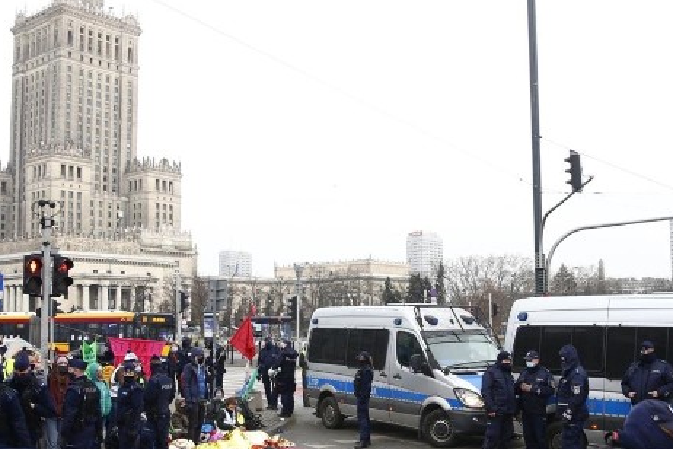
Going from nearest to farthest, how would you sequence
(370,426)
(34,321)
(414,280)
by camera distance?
1. (370,426)
2. (34,321)
3. (414,280)

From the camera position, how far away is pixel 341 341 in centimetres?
1825

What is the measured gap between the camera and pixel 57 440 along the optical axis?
39.2ft

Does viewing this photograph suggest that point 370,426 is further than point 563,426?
Yes

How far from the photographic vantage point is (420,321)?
16502 millimetres

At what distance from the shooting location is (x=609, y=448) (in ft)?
14.7

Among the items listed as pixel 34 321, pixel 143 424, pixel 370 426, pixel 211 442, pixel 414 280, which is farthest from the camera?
pixel 414 280

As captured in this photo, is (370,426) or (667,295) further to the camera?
(370,426)

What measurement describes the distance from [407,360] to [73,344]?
95.2 ft

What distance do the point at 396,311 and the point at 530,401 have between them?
4480 millimetres

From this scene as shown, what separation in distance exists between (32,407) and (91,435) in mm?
891

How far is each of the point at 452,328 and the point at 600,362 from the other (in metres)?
4.12

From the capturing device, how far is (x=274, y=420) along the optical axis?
64.6 ft

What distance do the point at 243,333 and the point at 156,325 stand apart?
2545cm

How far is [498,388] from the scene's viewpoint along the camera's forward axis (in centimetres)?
1287

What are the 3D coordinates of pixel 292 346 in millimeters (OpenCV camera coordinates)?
(-1143, 3161, 20764)

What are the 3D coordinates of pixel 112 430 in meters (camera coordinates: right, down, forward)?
(-4.01, 3.71, 14.37)

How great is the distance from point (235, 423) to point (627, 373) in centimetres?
843

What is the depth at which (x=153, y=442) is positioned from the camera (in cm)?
1230

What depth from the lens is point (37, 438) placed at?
457 inches

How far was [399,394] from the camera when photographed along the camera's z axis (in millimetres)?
16264

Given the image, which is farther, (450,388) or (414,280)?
(414,280)

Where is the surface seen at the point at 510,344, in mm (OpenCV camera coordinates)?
(3254, 2253, 14904)
